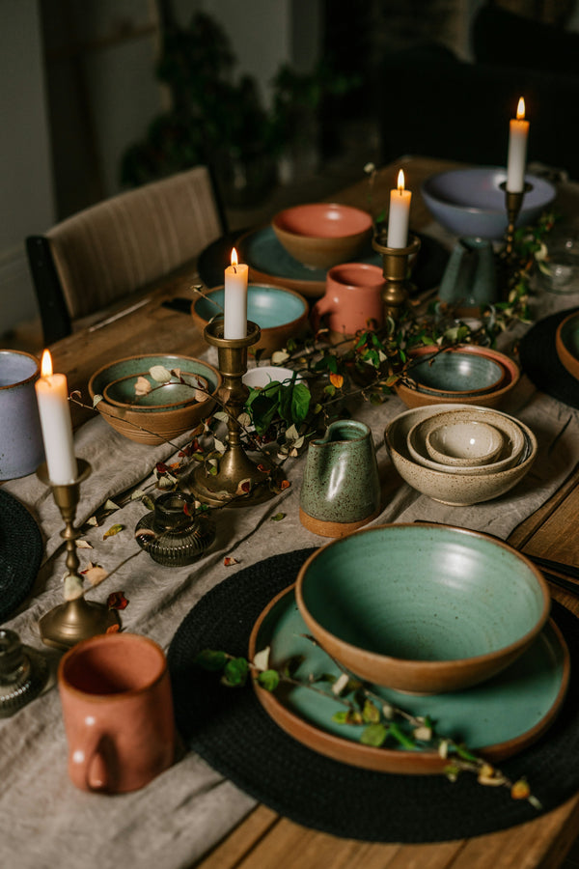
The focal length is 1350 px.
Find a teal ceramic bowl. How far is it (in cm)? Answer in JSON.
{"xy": [423, 604], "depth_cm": 114.9}
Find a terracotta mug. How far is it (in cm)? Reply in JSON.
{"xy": [116, 713], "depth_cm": 97.6}
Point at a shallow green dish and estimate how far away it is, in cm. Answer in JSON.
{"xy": [454, 714], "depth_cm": 105.2}
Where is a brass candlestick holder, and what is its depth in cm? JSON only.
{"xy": [77, 609], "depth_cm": 114.6}
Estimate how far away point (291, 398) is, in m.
1.30
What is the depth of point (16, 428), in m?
1.33
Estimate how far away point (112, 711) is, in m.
0.97
